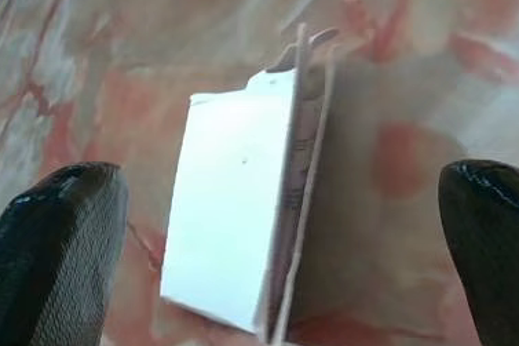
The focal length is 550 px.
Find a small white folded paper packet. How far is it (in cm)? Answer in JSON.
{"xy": [244, 208], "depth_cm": 19.0}
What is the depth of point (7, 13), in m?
0.630
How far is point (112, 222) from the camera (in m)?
0.094
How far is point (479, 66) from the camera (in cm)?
16.3
